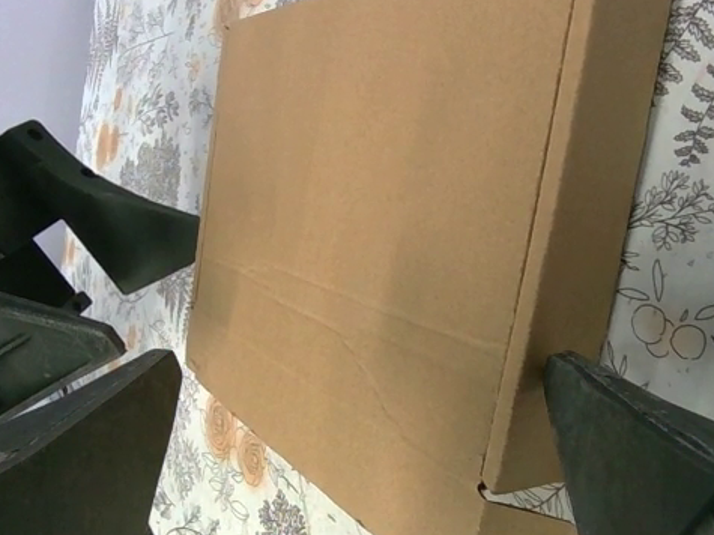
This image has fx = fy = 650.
If the jaws kept going straight ahead, would they pass within 0.045 meters of the box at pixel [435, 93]? Return JSON.
Answer: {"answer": true}
In gripper-forward terms, how far away is the box from the tips in m? Round it. Return JSON.
Answer: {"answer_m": 0.07}
